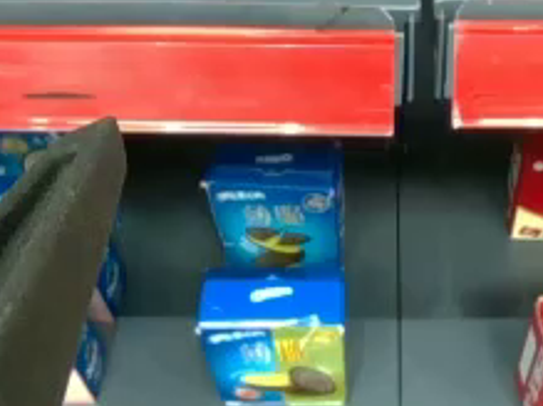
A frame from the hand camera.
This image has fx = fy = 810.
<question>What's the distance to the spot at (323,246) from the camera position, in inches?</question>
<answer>approx. 24 in</answer>
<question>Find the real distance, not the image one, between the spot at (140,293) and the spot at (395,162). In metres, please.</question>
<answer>approx. 0.24 m</answer>
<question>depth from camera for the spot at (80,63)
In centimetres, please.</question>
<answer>approx. 30 cm</answer>
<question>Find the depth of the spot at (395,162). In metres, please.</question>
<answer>approx. 0.71 m</answer>
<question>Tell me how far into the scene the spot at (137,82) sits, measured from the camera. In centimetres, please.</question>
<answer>approx. 30 cm</answer>
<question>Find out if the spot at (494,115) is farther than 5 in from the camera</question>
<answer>yes</answer>
